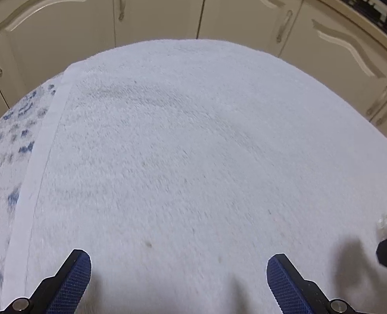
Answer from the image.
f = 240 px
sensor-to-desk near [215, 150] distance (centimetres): 22.2
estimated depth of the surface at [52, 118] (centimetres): 21.9
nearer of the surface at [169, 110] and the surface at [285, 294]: surface at [285, 294]
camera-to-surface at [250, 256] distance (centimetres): 17.3
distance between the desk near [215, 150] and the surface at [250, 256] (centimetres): 9.9
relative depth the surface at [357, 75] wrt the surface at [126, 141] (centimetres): 38.9
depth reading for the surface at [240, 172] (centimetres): 21.4
